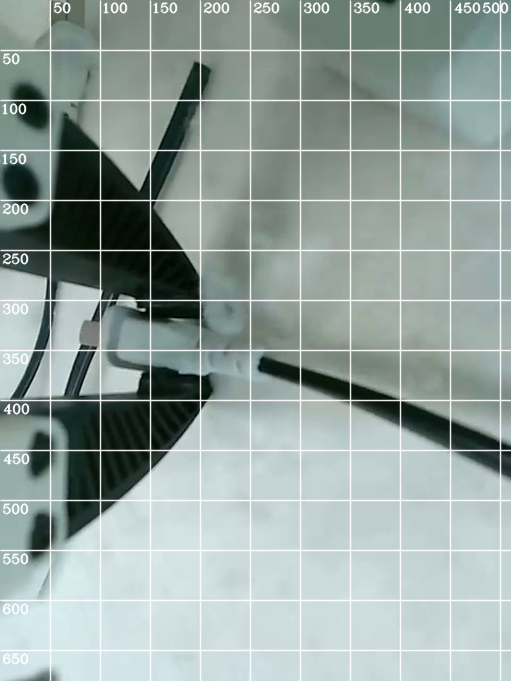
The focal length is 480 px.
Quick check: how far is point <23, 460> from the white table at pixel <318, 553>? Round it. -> 6 centimeters
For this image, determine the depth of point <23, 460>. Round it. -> 7 centimeters
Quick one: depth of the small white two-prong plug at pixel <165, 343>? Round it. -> 12 centimeters
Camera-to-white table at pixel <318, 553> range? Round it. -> 9 centimeters
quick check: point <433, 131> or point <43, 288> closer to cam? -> point <433, 131>
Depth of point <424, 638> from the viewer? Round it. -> 8 centimeters
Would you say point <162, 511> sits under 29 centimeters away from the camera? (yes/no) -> yes
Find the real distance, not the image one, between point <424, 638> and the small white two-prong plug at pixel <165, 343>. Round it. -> 8 centimeters
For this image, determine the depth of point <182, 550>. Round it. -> 12 centimeters
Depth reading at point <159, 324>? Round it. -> 12 centimeters
